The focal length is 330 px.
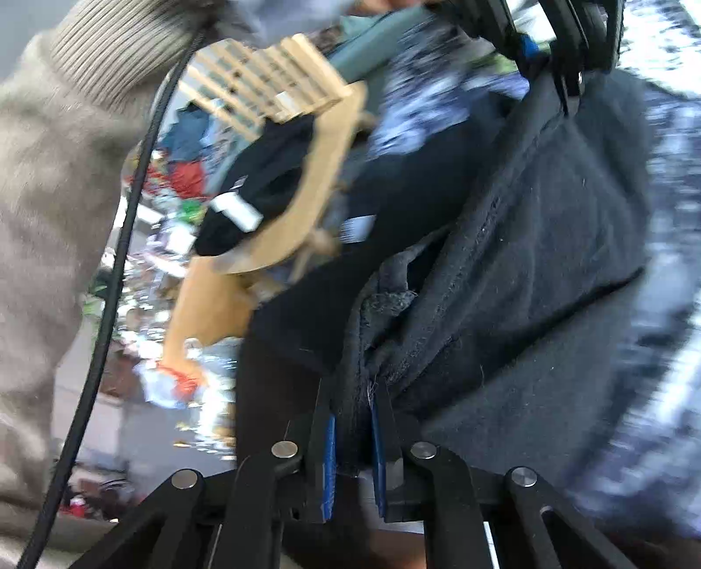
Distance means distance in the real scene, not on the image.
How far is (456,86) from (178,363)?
3.427 feet

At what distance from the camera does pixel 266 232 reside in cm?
53.0

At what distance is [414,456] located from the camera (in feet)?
0.207

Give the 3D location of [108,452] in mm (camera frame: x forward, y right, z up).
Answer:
(2870, -3054, -1887)

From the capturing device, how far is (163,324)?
965mm

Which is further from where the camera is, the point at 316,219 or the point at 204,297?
the point at 204,297

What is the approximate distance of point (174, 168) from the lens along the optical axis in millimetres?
1599

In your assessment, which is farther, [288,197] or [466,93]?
[288,197]

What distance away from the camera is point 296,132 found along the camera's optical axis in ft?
1.648

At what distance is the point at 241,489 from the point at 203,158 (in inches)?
78.16

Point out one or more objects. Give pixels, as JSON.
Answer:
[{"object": "beige sleeve", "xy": [52, 197]}]

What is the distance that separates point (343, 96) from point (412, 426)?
0.621m

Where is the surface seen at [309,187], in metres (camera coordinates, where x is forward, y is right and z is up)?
(0.479, -0.068, 0.176)

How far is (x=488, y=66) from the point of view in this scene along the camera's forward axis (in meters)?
0.332

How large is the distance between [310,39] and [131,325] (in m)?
1.151

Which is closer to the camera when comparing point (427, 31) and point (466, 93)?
point (466, 93)

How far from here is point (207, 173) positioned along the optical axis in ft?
5.266

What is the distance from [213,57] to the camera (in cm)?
51.3
